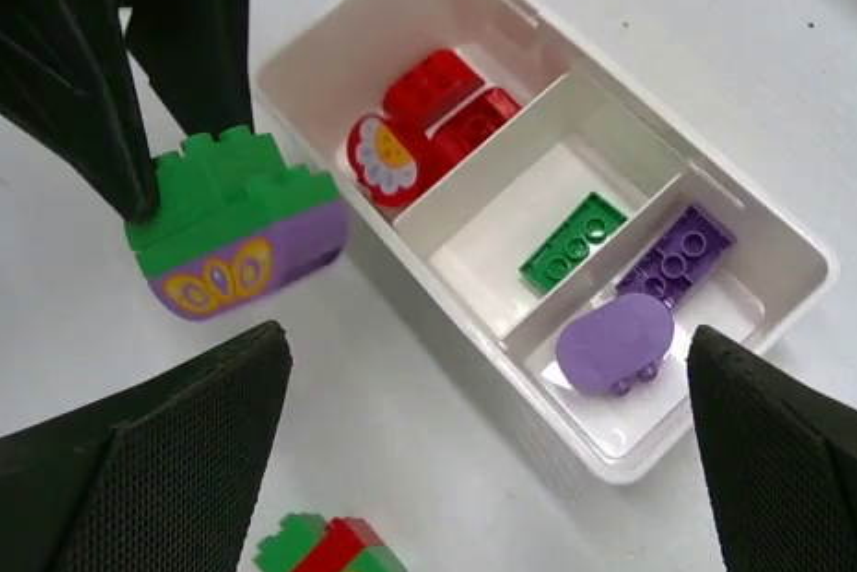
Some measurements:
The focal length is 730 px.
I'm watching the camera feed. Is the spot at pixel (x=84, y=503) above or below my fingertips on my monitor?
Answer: below
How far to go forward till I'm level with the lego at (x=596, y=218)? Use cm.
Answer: roughly 20.0 cm
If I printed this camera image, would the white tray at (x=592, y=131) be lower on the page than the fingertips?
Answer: no
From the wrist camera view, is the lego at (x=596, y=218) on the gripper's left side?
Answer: no
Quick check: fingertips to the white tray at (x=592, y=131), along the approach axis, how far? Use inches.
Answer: roughly 9.8 in
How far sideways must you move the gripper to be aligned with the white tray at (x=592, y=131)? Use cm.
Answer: 4.9 cm right
